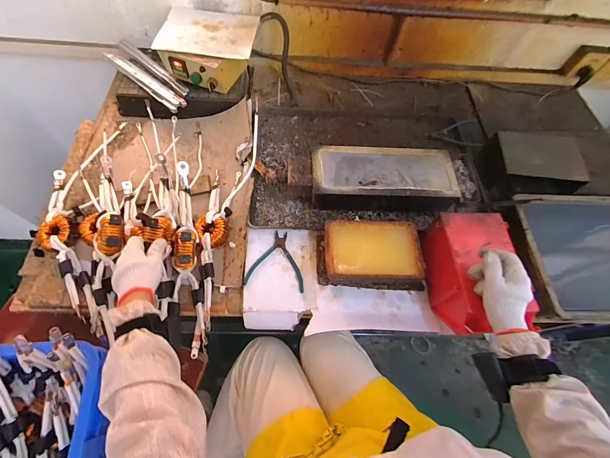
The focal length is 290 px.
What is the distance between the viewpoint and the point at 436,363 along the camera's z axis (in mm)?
1395

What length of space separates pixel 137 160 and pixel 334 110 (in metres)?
0.584

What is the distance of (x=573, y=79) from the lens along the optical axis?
3.428ft

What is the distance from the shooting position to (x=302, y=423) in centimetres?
52.9

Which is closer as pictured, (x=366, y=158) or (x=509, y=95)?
(x=366, y=158)

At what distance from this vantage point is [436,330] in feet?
1.971

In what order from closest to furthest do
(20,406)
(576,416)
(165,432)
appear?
(165,432) → (576,416) → (20,406)

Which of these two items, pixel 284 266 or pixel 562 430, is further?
pixel 284 266

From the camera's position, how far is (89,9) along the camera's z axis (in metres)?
0.874

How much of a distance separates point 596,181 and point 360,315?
999 millimetres

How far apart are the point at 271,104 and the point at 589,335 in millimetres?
2018

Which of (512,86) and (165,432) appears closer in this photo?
(165,432)

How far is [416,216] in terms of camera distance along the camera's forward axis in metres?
0.739

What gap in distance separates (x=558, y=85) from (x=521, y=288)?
1047 mm

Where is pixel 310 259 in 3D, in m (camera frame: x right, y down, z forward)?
(0.013, 0.070, 0.664)

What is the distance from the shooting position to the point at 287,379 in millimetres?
612

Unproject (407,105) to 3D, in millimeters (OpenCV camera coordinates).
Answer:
(334, -400, 947)

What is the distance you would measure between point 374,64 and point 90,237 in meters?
0.984

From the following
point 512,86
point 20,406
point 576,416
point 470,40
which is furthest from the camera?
point 512,86

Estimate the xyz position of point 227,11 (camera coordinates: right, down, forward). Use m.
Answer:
(-0.228, -0.638, 0.857)

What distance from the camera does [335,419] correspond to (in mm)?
564

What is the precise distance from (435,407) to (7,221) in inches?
79.89

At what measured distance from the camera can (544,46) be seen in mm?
991
